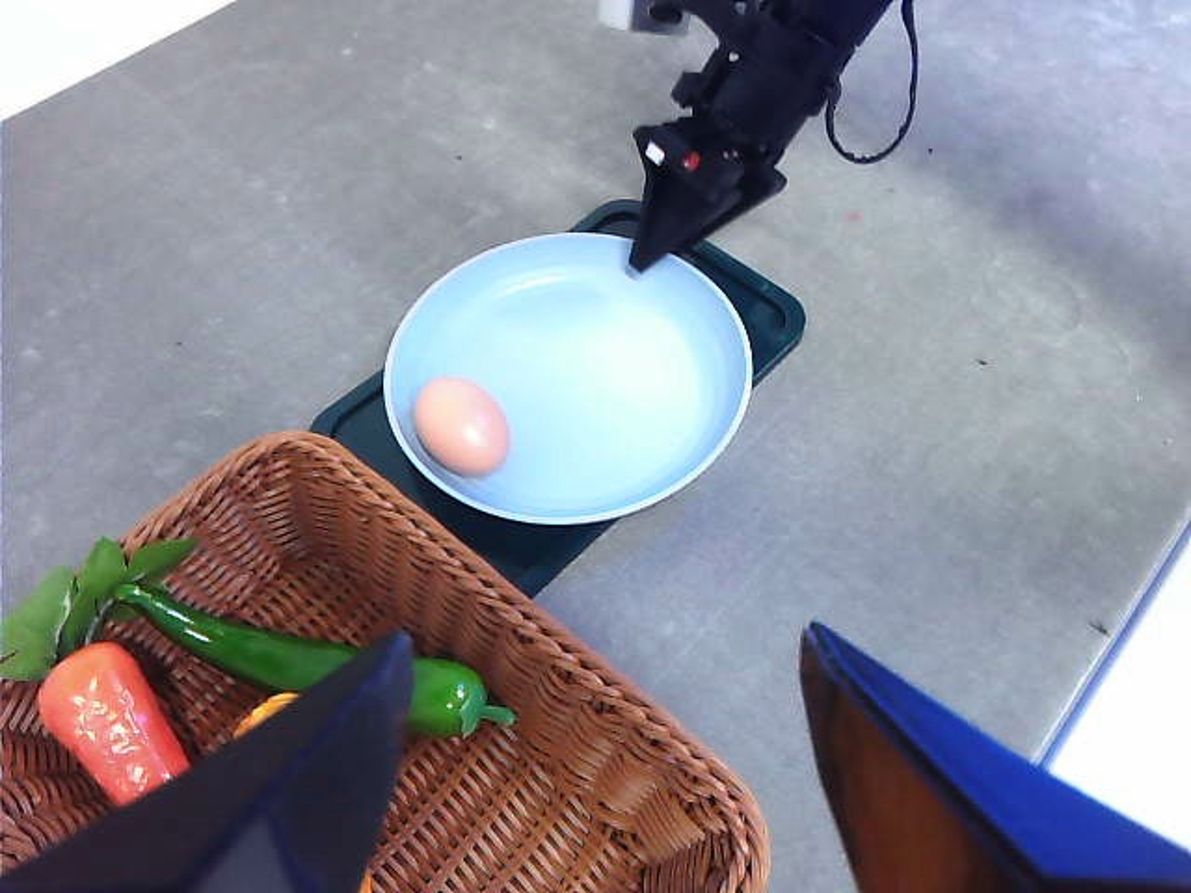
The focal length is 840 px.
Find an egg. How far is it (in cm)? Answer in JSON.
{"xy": [460, 426], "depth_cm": 42.4}
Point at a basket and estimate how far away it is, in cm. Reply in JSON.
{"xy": [592, 795], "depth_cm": 36.0}
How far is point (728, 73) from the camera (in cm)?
43.4
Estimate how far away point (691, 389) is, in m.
0.478
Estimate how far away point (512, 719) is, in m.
0.349
